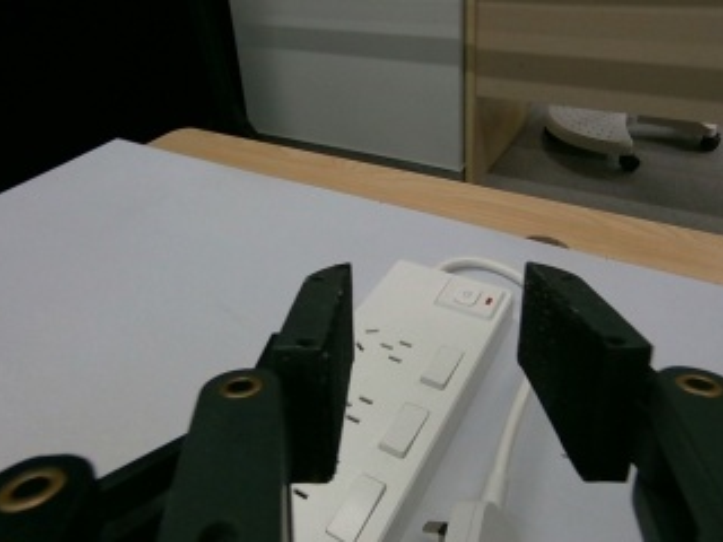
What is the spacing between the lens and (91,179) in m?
0.567

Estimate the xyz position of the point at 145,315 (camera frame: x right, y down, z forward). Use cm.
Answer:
(-15.7, 3.2, 37.0)

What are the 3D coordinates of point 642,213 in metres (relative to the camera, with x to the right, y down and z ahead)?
(0.829, -0.170, 1.388)

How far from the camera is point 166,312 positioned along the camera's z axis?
371mm

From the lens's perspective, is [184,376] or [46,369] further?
[46,369]

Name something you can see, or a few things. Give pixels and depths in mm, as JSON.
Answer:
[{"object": "strip", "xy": [414, 396], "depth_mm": 254}]

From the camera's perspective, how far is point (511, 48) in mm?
1301

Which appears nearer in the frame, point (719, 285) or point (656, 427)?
point (656, 427)

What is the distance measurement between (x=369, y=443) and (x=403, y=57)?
4.510ft

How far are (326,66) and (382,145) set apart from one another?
0.982 ft

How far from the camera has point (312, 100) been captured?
1638 mm

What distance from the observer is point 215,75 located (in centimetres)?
134.9

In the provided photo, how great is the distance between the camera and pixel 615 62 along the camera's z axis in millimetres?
1192

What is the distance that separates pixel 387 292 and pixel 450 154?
1.287 metres

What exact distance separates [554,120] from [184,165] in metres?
1.503

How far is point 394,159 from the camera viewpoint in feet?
5.342

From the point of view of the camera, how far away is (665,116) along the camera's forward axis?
3.942 ft

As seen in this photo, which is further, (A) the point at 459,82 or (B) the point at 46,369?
(A) the point at 459,82
